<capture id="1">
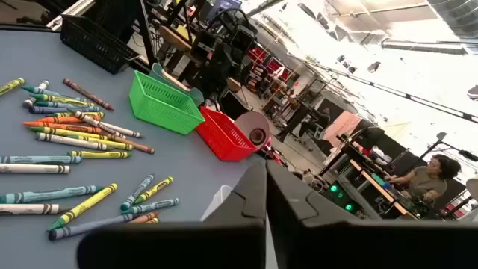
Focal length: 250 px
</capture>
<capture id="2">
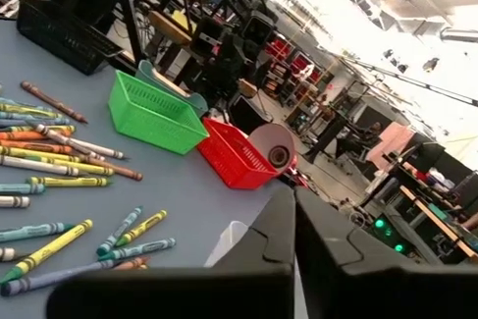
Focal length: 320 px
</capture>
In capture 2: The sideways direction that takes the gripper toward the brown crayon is left.
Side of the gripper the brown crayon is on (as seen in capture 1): left
